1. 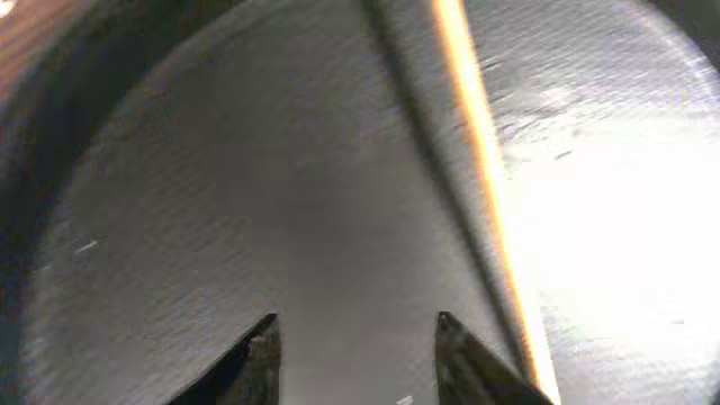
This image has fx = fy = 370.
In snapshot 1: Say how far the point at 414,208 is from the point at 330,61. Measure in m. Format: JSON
{"value_m": 0.063}
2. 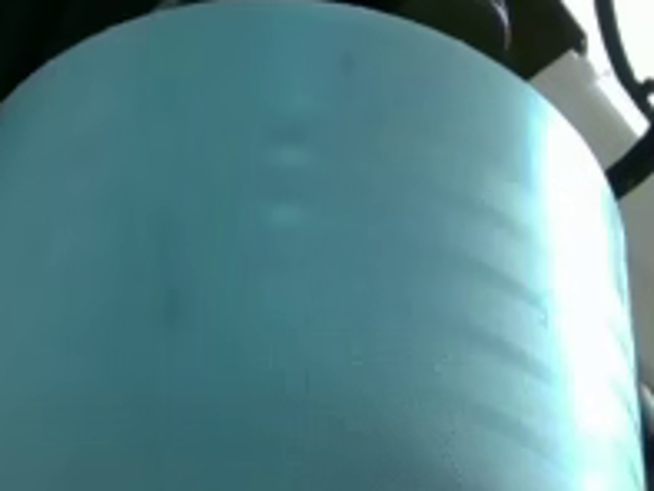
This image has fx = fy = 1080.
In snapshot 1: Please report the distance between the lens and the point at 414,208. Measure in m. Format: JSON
{"value_m": 0.145}
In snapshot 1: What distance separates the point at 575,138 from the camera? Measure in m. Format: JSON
{"value_m": 0.151}
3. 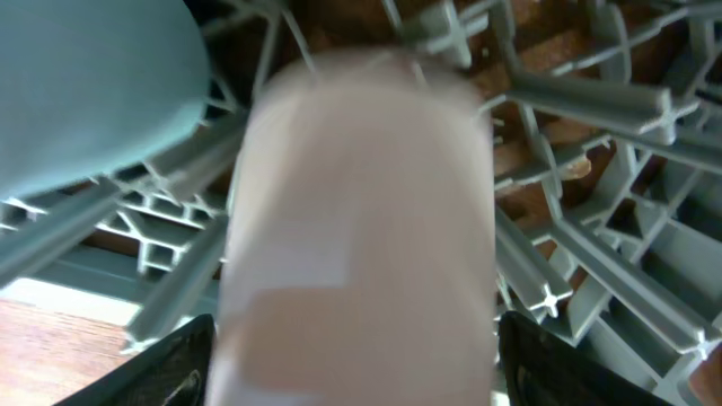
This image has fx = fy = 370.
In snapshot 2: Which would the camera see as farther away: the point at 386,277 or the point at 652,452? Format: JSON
{"value": "point at 652,452"}
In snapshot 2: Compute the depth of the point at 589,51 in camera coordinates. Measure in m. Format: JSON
{"value_m": 0.288}
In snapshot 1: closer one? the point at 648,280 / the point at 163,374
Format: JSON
{"value": "point at 163,374"}
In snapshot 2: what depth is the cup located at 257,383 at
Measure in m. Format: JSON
{"value_m": 0.076}
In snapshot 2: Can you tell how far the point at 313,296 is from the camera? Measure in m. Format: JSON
{"value_m": 0.081}
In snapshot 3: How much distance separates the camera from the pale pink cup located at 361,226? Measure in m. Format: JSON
{"value_m": 0.076}
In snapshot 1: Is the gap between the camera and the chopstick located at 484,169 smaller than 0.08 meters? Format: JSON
{"value": false}
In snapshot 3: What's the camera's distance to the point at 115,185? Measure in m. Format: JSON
{"value_m": 0.169}
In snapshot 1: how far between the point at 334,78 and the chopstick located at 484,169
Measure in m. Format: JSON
{"value_m": 0.069}
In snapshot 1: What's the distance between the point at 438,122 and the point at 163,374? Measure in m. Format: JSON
{"value_m": 0.144}
